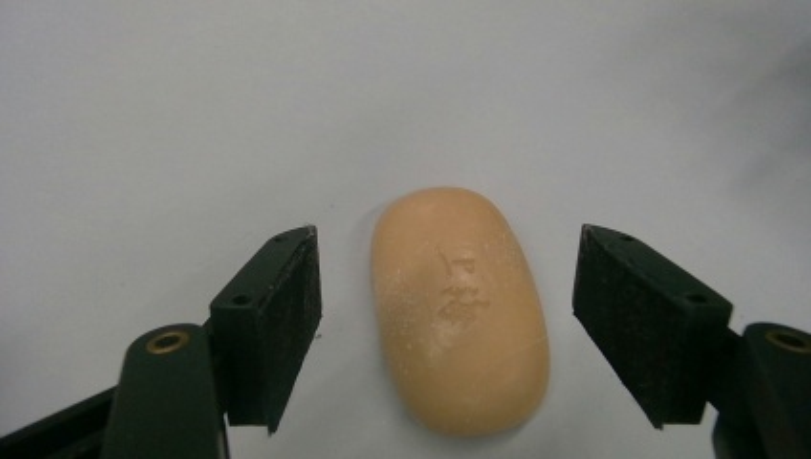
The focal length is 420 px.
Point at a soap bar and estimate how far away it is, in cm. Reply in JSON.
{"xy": [461, 324], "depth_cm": 13.7}
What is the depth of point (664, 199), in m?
0.19
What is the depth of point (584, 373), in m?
0.15
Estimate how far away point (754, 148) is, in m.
0.20
